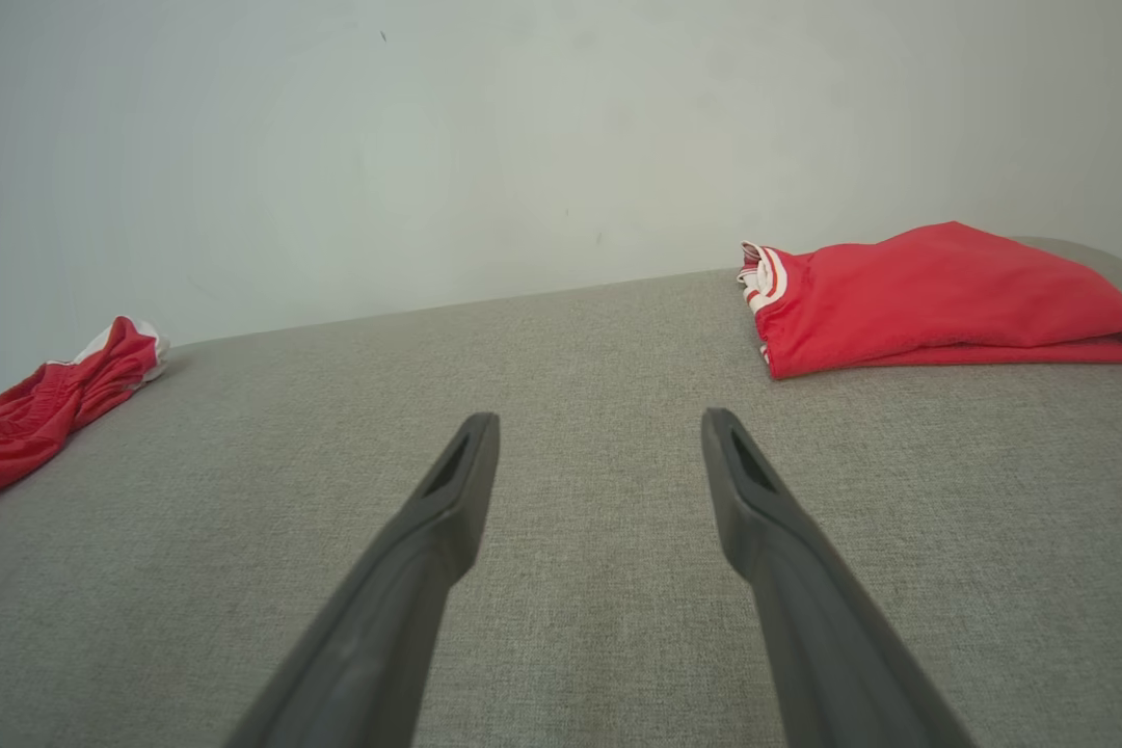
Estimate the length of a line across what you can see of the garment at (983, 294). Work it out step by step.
True size ≈ 20.0 cm
Opposite edges: (748, 305), (1117, 289)
Apparent size = √((1117 − 748)² + (305 − 289)²) = 369 px
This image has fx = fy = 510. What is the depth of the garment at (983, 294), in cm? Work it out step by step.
Distance from the camera = focal length × true size / apparent size = 510 × 20.0 / 369 = 27.6 cm
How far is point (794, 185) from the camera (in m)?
0.544
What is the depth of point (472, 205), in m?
0.585
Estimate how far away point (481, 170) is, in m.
0.565
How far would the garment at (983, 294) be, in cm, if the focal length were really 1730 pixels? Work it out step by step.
Distance from the camera = focal length × true size / apparent size = 1730 × 20.0 / 369 = 93.8 cm
